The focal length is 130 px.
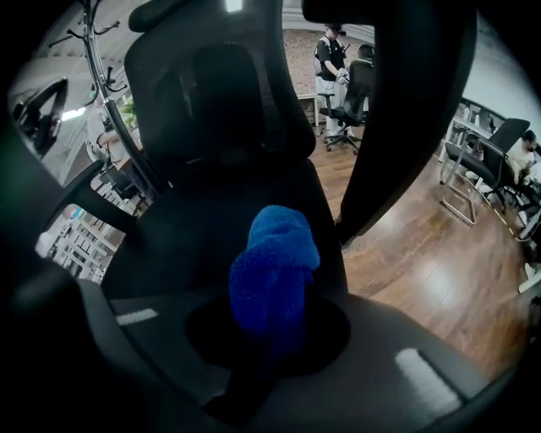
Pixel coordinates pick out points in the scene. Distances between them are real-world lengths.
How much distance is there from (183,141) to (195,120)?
0.234ft

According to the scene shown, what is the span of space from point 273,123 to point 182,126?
0.723 feet

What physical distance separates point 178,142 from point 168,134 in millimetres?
36

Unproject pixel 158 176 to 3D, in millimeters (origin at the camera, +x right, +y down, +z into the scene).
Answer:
(-524, -179, 464)

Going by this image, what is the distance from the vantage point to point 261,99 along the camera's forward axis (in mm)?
194

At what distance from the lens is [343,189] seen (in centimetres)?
106.5

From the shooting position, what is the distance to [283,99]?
0.190 meters

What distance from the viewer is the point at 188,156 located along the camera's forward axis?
0.301 meters

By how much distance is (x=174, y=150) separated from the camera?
28.1 cm

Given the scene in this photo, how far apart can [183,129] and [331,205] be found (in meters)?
1.044

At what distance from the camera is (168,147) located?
273 millimetres

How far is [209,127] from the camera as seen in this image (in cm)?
24.2

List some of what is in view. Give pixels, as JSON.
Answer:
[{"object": "blue cloth", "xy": [275, 271]}]

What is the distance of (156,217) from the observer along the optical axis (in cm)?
26.9

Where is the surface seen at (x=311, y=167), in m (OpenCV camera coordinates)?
(0.083, -0.101, 0.253)
